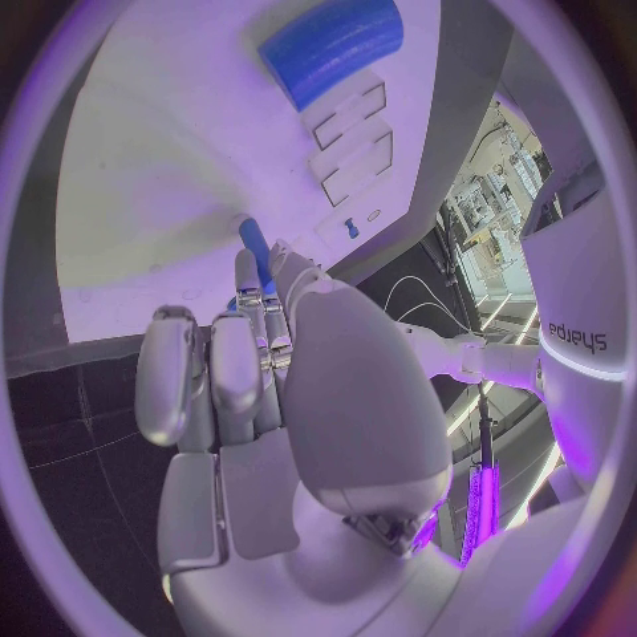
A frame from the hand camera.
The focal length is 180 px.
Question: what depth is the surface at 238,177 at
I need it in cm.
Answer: The surface at 238,177 sits about 10.5 cm away.

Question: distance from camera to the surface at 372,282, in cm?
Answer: It's roughly 73.5 cm from the lens.

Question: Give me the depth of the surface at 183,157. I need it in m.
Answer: The camera is 0.071 m from the surface at 183,157.

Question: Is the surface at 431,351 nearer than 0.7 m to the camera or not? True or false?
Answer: true

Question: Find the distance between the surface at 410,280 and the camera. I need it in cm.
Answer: Close to 68.9 cm.

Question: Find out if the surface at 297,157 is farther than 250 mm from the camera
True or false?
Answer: false

